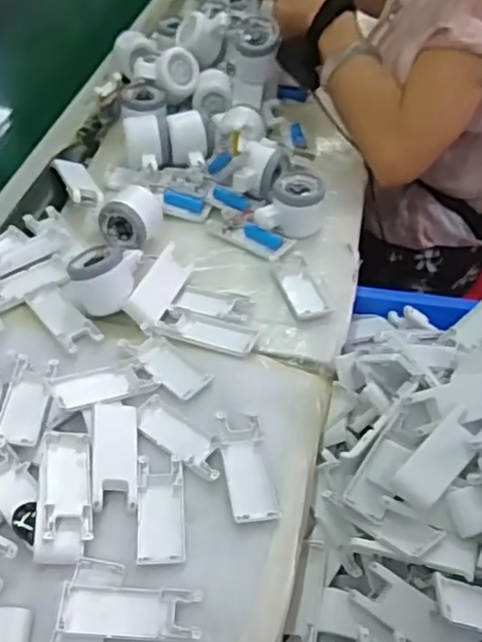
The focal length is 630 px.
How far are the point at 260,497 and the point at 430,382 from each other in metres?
0.187

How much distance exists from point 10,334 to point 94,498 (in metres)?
0.224

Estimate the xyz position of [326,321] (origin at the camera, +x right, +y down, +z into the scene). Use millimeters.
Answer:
(90, 11, 693)

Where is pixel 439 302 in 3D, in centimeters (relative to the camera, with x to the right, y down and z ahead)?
(22.8, -0.8, 76.6)

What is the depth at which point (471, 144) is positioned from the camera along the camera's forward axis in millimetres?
872

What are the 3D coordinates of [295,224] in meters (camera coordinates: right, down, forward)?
(0.060, -0.094, 0.765)

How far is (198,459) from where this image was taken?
0.539 metres

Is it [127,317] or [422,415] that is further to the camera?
[127,317]

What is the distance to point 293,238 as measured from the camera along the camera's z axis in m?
0.766

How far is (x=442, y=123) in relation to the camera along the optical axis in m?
0.787

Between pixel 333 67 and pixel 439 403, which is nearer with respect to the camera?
pixel 439 403

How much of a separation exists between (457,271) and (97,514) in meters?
0.739

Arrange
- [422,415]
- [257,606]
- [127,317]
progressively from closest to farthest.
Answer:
[257,606] < [422,415] < [127,317]

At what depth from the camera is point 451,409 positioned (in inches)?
21.23

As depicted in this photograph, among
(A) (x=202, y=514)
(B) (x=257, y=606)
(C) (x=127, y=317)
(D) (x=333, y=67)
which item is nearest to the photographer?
(B) (x=257, y=606)

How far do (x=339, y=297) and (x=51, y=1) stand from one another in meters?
1.645

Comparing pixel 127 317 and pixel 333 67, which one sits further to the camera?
pixel 333 67

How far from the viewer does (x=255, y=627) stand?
43.6 centimetres

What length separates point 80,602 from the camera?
16.90 inches

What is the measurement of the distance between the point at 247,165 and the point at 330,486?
0.404m

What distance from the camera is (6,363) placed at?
61.1cm

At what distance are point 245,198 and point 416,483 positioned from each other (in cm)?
43.0

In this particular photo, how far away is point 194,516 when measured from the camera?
500mm
